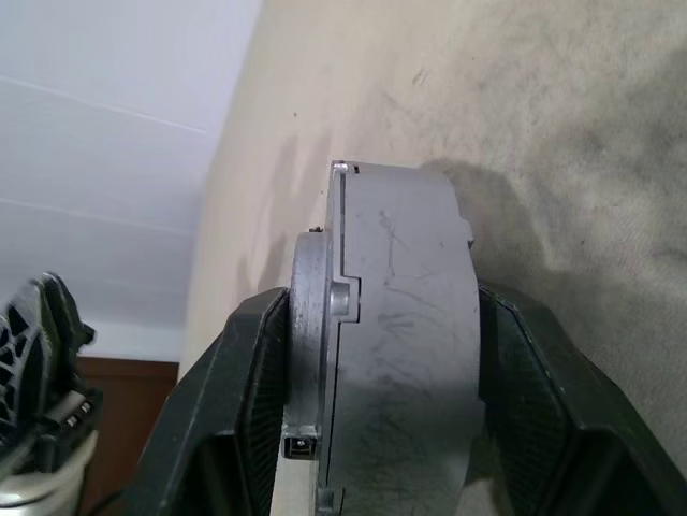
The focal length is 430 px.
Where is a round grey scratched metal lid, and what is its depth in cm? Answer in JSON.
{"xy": [384, 411], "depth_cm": 7.4}
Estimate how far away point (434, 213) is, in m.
0.091
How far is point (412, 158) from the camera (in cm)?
14.2
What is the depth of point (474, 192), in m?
0.109
